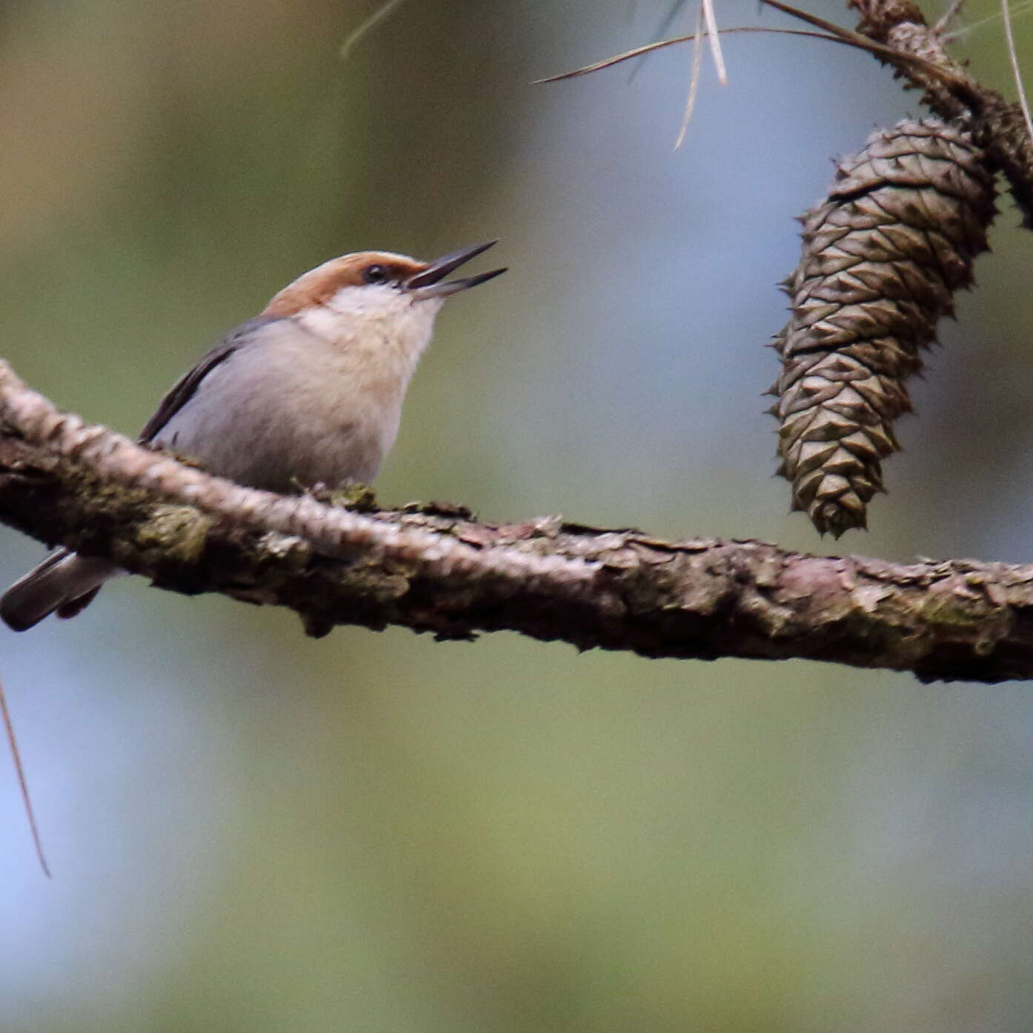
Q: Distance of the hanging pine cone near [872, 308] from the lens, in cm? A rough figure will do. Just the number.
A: 35
